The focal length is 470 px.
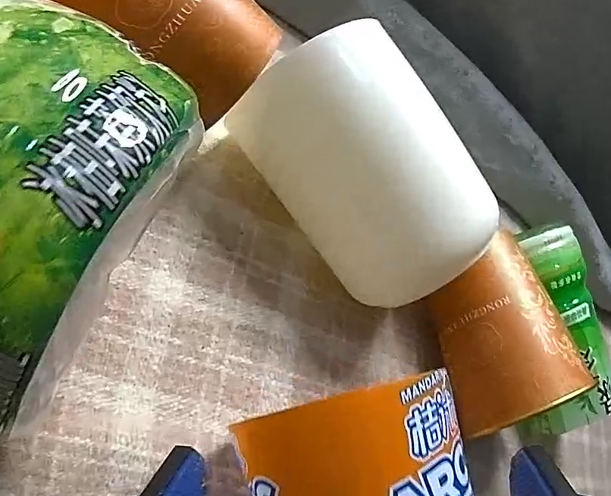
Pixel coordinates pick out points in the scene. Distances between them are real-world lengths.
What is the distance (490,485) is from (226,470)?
0.476 feet

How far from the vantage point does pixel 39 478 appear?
0.093 m

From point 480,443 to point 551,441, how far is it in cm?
8.9

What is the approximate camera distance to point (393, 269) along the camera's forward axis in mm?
153

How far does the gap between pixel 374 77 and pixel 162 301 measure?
0.096 m

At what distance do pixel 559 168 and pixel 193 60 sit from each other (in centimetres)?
29.7

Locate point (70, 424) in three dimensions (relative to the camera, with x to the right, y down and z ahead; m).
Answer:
(-0.063, 0.043, 0.105)

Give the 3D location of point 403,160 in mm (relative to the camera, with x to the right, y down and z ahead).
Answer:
(30, -28, 143)

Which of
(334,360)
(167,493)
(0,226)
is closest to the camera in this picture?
(0,226)

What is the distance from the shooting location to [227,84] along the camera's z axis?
14.1 cm

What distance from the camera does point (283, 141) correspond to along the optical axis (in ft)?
0.498

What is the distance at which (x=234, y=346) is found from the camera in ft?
0.489

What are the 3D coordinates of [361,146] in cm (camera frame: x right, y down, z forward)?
(1.7, -3.2, 14.2)

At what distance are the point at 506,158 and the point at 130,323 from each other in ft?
0.898

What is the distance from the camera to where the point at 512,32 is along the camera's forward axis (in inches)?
10.72

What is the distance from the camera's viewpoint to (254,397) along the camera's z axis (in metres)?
0.145

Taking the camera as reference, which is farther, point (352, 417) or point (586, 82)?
point (586, 82)

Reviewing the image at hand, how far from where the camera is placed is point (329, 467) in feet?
0.296

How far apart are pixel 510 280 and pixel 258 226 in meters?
0.106

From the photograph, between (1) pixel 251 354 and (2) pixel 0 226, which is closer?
(2) pixel 0 226

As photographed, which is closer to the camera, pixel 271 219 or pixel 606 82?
pixel 271 219

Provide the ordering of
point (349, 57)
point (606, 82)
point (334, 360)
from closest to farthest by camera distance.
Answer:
point (349, 57)
point (334, 360)
point (606, 82)

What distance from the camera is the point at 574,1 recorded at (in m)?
0.239
